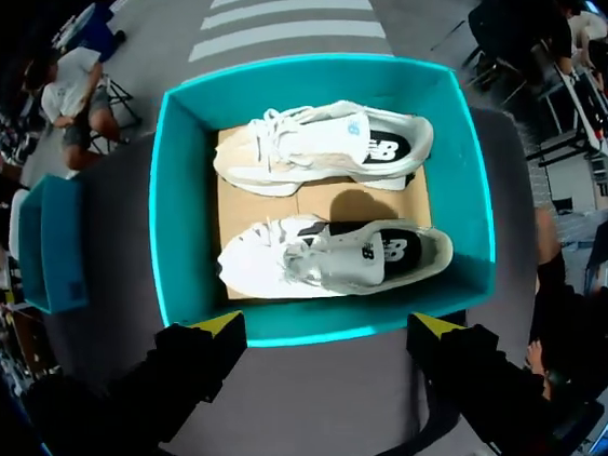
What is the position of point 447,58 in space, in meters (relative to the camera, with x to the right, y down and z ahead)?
(1.071, -1.352, 1.139)

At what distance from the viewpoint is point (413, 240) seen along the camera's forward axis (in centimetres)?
27.7

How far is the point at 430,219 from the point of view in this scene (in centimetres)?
32.3

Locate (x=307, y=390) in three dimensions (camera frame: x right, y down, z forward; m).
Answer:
(-0.002, 0.282, 0.323)

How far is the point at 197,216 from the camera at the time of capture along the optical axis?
0.979 feet

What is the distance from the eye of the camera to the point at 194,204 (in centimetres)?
29.4

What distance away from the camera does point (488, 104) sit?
3.605 ft

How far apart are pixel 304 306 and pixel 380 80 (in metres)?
0.32

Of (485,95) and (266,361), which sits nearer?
(266,361)

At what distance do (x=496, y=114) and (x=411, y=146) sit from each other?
0.33 metres

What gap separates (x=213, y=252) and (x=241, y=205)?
8.5 cm

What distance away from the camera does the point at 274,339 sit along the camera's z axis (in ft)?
0.63

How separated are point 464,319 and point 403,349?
13.2cm

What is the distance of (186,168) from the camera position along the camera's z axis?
0.891 ft

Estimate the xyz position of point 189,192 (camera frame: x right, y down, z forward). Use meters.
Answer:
(-0.158, -0.048, 0.281)

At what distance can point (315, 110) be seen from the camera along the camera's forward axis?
23.0cm

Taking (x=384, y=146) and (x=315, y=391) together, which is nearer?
(x=384, y=146)

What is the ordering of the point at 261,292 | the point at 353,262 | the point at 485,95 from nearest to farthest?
the point at 353,262 < the point at 261,292 < the point at 485,95

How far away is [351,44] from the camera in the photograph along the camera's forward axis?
1139mm

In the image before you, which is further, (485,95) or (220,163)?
(485,95)

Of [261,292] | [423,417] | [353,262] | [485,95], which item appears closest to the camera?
[353,262]

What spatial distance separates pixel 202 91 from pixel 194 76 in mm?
1444

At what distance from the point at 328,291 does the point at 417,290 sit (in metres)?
0.14
